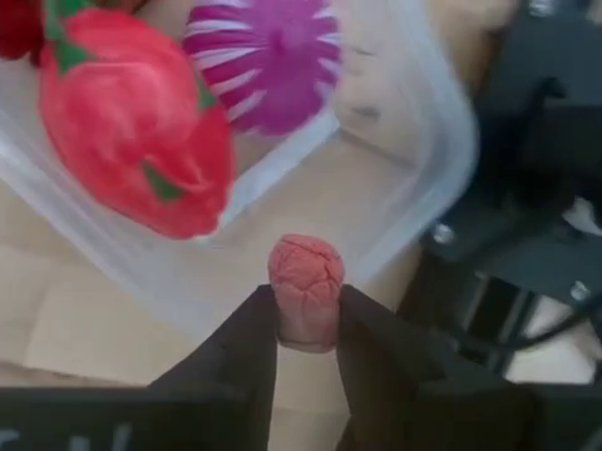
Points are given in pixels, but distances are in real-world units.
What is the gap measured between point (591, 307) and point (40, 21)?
0.816 ft

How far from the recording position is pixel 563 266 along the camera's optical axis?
22.6 cm

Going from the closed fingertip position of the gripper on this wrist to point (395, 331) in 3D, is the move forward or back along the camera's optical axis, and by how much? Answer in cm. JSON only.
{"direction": "back", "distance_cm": 3.1}

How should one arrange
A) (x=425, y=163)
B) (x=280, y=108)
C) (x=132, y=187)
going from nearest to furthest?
(x=132, y=187), (x=280, y=108), (x=425, y=163)

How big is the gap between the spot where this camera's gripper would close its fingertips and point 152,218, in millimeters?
50

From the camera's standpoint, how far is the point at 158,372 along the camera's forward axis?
0.179 meters

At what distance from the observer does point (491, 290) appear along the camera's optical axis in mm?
228

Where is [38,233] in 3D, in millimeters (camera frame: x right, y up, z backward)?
(-101, -3, -148)

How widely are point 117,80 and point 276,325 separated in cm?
7.1

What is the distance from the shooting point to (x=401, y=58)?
0.191 m

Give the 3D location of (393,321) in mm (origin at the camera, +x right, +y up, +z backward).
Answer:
(19, -20, -84)

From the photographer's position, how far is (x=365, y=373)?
0.266 feet

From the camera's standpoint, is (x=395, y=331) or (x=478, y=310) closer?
(x=395, y=331)

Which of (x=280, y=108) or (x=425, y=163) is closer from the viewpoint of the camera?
(x=280, y=108)

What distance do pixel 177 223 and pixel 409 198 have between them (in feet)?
0.420

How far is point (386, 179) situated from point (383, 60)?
55 mm

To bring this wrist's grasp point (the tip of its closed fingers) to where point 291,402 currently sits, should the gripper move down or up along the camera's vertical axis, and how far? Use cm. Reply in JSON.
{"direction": "down", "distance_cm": 7.3}

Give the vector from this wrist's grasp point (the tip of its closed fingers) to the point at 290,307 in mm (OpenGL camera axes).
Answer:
(-5, 0, 12)

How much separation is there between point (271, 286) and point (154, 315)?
0.095 metres

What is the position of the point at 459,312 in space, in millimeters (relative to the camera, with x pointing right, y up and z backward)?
(80, -44, -213)

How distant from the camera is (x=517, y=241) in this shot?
0.683 feet

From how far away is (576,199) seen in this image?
0.549ft

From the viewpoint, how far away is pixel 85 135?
10.0 centimetres

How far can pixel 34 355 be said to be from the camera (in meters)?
0.157

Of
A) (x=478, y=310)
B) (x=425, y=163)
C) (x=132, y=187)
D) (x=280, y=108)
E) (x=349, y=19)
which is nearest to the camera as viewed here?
(x=132, y=187)

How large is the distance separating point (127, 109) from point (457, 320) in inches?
7.15

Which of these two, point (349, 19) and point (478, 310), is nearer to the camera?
point (349, 19)
